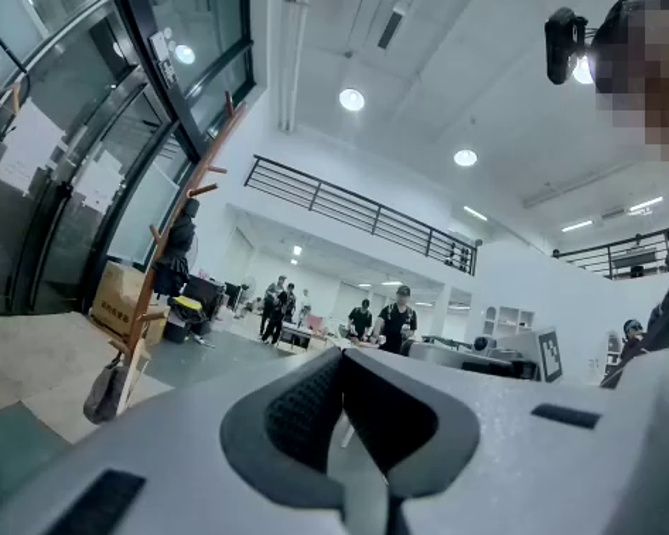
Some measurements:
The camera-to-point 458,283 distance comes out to 474 centimetres.
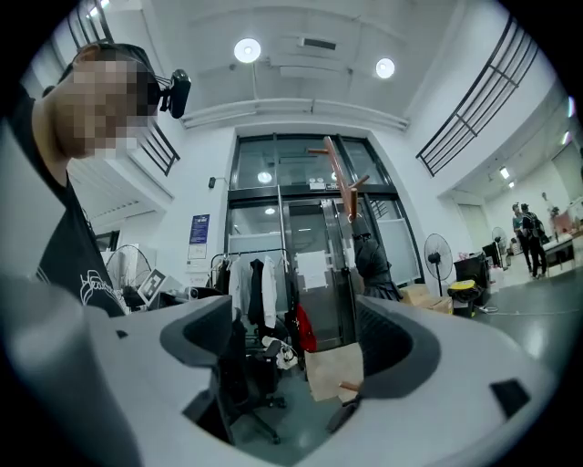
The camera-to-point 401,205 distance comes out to 249 centimetres.
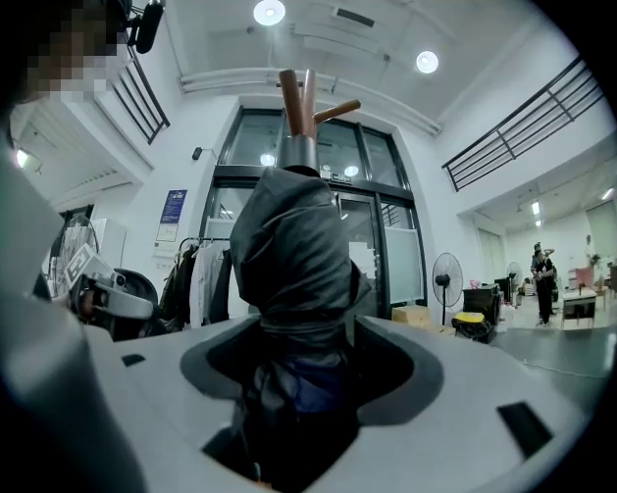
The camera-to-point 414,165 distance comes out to 232 centimetres.
